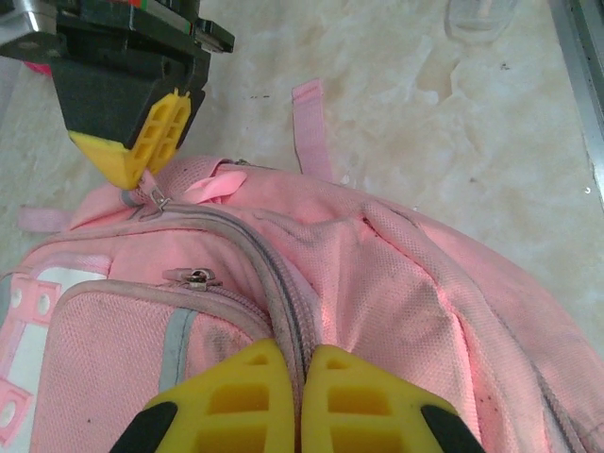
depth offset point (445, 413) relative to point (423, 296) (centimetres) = -4.4
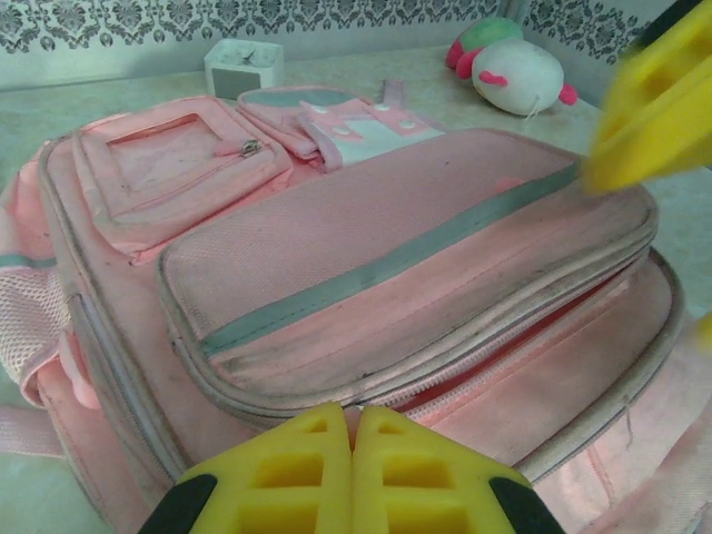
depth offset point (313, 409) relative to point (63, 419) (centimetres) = -12.2
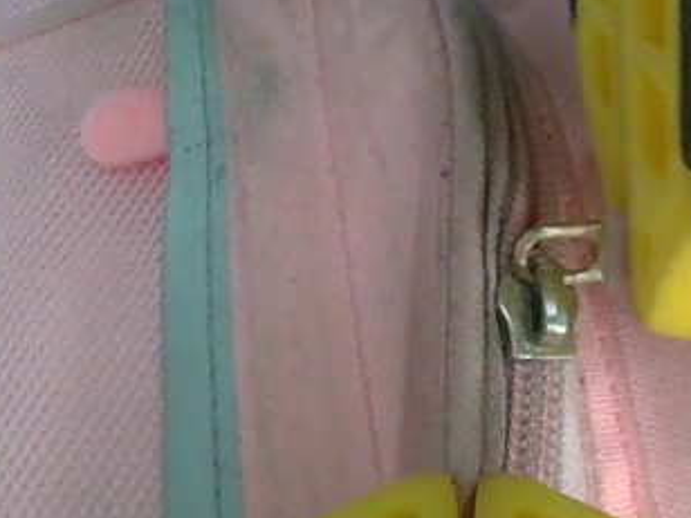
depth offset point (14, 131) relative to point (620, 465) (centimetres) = 4.9
